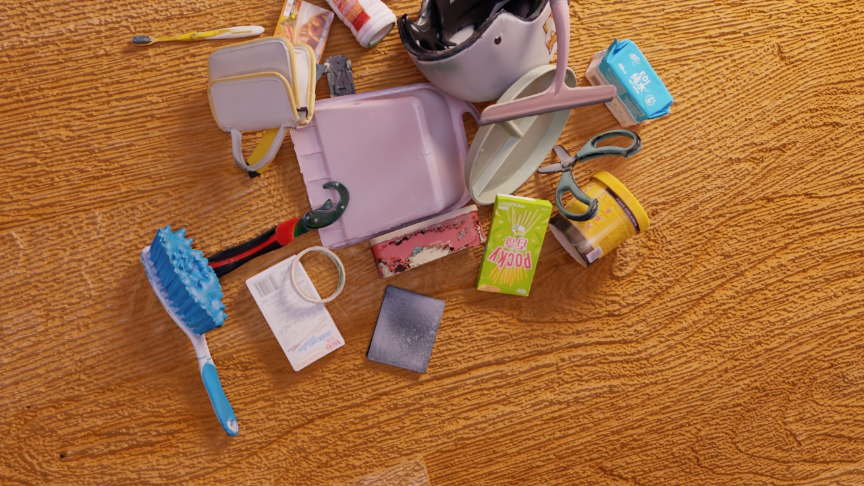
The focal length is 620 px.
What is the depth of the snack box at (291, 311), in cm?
93.6
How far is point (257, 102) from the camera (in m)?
0.841
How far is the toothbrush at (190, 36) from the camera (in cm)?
91.4
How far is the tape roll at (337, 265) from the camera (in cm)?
92.8
